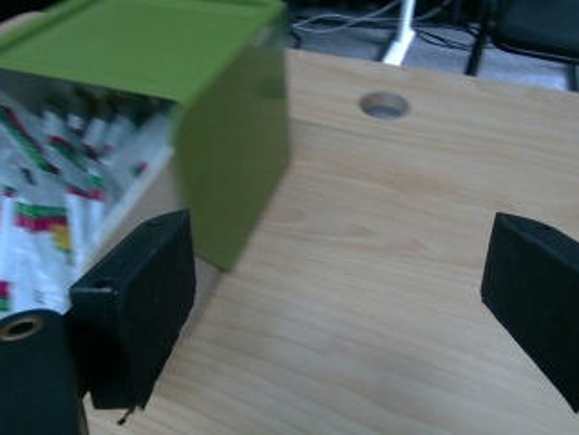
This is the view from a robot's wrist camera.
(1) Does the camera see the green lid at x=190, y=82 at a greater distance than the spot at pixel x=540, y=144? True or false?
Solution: False.
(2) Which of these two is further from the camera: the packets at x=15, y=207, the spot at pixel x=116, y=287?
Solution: packets at x=15, y=207
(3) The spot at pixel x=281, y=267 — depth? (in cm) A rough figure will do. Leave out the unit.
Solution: 26
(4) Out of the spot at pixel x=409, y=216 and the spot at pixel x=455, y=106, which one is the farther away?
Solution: spot at pixel x=455, y=106
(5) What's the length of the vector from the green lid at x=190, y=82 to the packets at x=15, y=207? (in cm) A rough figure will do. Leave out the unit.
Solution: 11
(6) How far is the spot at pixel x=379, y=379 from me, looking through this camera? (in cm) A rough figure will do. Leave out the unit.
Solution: 21
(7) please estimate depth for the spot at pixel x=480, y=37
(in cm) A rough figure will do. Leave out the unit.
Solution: 100
